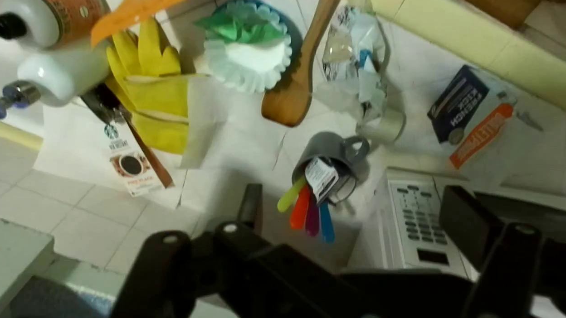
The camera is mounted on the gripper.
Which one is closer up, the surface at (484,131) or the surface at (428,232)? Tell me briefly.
the surface at (484,131)
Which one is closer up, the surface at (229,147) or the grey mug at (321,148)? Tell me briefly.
the grey mug at (321,148)
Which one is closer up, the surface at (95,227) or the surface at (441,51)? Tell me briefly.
the surface at (441,51)
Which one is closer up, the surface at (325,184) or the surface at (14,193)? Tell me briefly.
the surface at (325,184)
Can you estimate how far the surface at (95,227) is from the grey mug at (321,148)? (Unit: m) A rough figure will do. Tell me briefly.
Estimated: 0.43 m.
